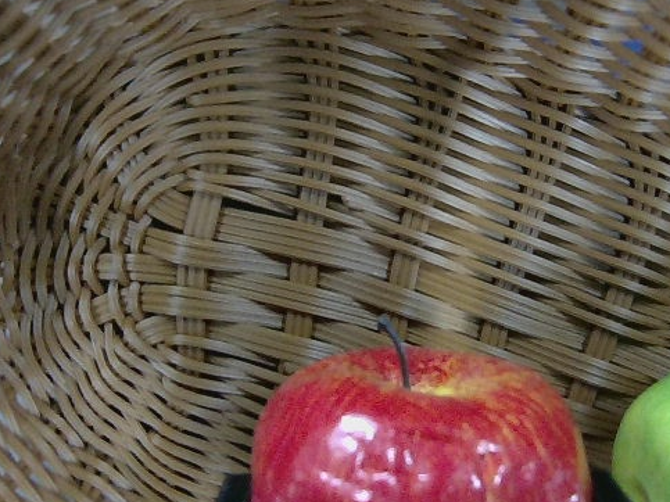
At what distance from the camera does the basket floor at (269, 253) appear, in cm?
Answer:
20.0cm
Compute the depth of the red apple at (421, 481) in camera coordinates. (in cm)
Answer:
11.5cm
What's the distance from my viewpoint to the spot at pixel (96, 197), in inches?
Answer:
7.9in
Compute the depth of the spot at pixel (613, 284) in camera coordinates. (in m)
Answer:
0.197m
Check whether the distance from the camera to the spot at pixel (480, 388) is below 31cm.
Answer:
yes
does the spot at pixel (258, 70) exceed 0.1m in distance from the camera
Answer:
yes
